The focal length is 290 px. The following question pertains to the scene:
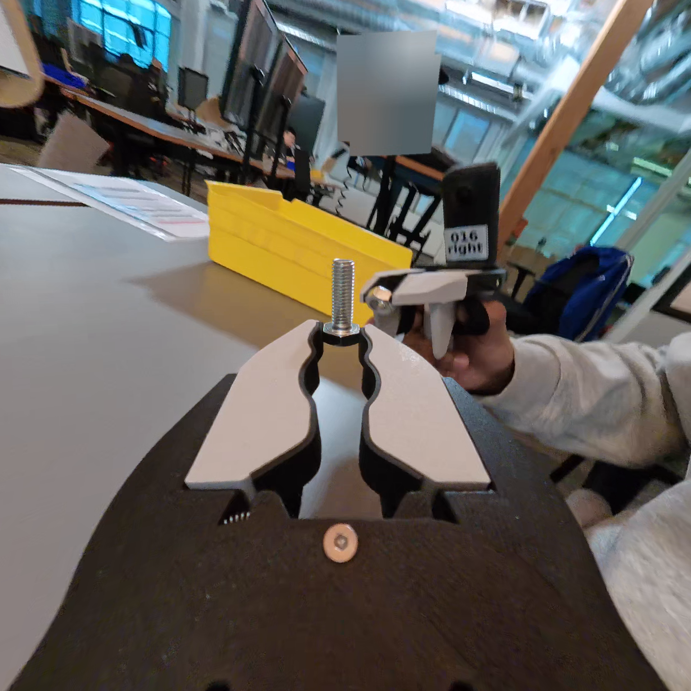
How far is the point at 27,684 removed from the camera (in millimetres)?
39

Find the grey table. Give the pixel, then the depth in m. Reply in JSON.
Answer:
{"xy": [93, 318], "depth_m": 0.246}

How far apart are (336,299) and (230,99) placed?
110.8 centimetres

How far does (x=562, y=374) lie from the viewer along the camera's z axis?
28.1 cm

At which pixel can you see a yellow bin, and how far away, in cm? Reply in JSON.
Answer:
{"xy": [299, 246], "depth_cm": 37.3}

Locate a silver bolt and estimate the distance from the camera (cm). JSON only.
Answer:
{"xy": [343, 295], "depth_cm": 12.4}

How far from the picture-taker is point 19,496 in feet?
0.44

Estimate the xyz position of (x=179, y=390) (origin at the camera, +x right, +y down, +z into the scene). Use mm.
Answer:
(-123, 33, 215)

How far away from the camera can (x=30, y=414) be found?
0.539ft

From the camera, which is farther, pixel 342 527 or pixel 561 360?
pixel 561 360

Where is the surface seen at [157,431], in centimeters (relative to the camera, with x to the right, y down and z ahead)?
(-11.9, 5.4, 18.2)

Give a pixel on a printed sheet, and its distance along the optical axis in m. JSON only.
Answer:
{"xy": [123, 206], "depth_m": 0.495}

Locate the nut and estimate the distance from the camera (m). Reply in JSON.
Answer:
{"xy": [379, 298], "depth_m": 0.167}

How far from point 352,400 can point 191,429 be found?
0.21 meters

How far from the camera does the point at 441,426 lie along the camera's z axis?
76mm

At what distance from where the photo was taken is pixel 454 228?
26.6cm

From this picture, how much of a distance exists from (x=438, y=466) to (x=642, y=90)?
14.983 ft

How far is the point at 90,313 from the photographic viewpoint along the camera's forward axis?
0.25 m

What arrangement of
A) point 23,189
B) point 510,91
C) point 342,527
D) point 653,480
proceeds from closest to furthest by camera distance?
1. point 342,527
2. point 653,480
3. point 23,189
4. point 510,91

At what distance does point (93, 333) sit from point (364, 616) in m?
0.28

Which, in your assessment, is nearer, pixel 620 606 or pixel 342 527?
pixel 342 527

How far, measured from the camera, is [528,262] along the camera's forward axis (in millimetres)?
3856
